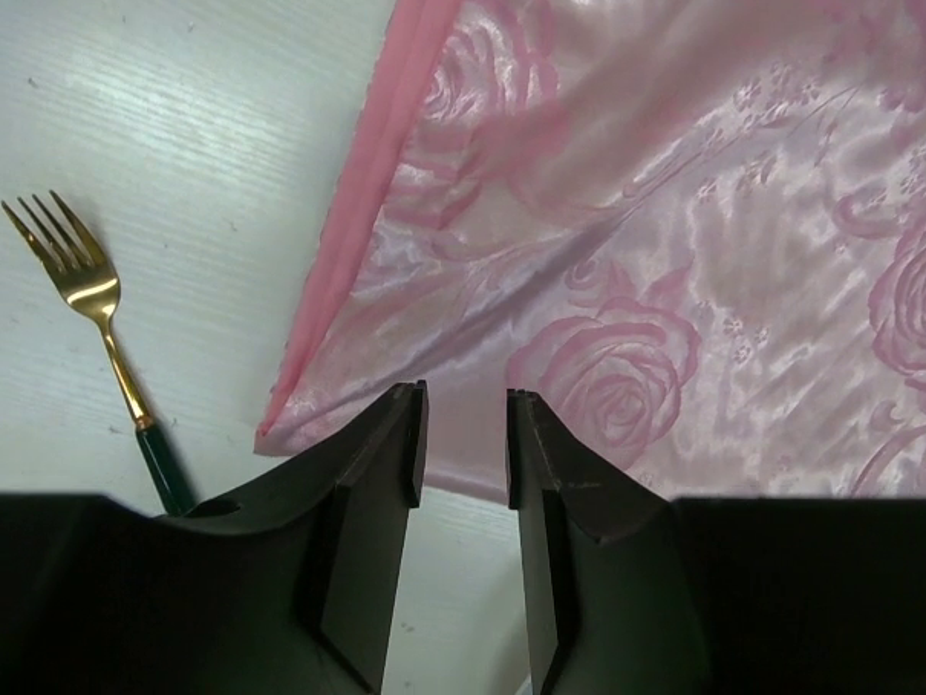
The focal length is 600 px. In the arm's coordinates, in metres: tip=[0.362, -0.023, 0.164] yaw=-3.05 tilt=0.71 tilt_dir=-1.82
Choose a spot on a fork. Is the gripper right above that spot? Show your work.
Fork: pixel (83, 274)
Spot straight below the gripper: (391, 303)
Offset right in the image: about -0.131 m
Offset up in the image: about 0.017 m
Image right, in the arm's axes = (cos(yaw), sin(yaw)) = (cos(-3.05), sin(-3.05)) = (-0.996, -0.091)
Image up, in the arm's axes = (-sin(yaw), cos(yaw)) = (0.091, -0.996)
Move = offset right * image right + offset up * image up = -0.131 * (-0.996, -0.091) + 0.017 * (0.091, -0.996) = (0.132, -0.005) m
Target = tip + move = (0.362, -0.023) + (0.132, -0.005) = (0.494, -0.028) m
Distance to move = sqrt(0.132^2 + (-0.005)^2) = 0.132 m
Lined up (within 0.02 m)? 0.132 >= 0.02, so no
